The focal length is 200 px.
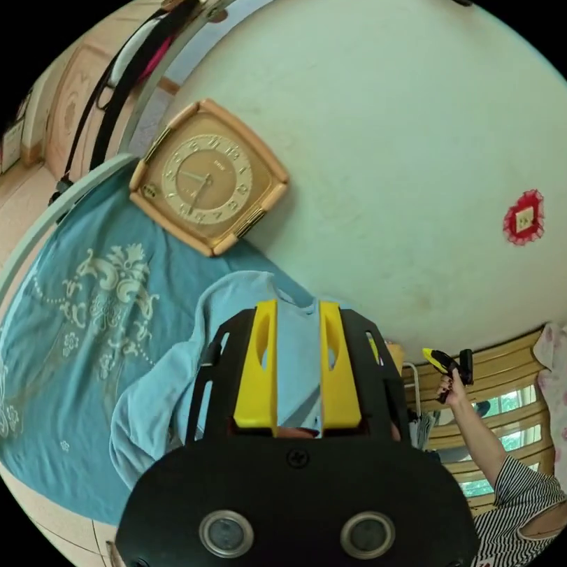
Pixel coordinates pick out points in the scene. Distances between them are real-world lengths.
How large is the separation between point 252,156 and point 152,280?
52.5cm

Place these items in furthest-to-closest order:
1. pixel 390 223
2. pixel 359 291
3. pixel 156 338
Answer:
pixel 359 291 → pixel 390 223 → pixel 156 338

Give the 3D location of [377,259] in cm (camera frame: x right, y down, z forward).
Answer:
(47.9, -13.7, 94.4)

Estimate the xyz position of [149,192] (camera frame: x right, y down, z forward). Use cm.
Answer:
(-48.0, -33.8, 58.0)

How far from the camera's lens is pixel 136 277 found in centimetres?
52.3

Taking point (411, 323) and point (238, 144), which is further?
point (411, 323)

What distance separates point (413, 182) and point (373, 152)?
203 mm

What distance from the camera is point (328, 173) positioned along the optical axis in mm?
668

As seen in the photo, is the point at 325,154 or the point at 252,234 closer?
the point at 325,154

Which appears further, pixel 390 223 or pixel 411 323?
pixel 411 323

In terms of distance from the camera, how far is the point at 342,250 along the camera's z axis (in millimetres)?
939

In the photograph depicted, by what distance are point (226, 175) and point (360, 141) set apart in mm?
474

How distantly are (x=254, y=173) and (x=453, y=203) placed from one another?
821mm

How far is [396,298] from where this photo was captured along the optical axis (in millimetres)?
1160

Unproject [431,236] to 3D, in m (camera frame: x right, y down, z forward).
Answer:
(0.701, -0.251, 0.774)

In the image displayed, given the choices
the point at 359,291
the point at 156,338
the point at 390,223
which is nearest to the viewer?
the point at 156,338

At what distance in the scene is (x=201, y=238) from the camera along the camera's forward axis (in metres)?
0.725

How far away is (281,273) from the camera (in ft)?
3.501

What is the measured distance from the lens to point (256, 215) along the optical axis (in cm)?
69.0

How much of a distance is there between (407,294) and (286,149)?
1.081 metres

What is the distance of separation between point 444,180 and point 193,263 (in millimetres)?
1028

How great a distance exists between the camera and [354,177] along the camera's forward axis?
2.171ft

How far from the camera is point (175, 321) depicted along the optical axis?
566 mm
